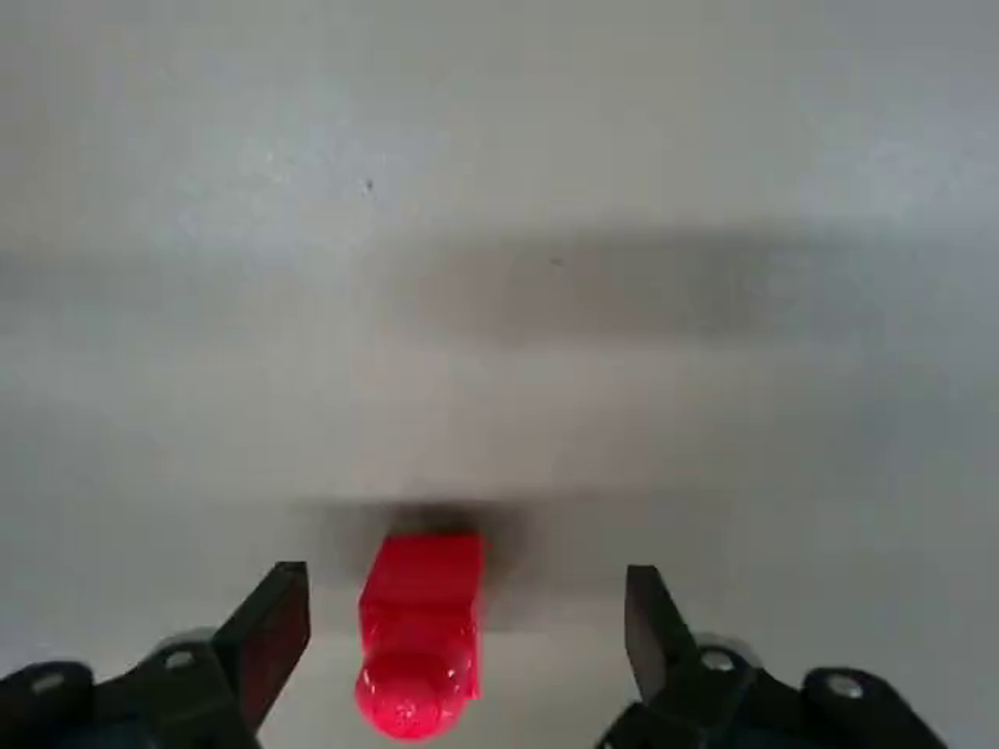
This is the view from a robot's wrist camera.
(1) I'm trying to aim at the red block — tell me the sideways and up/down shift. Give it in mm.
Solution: 11 mm left, 15 mm down.
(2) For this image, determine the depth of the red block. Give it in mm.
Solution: 138 mm.
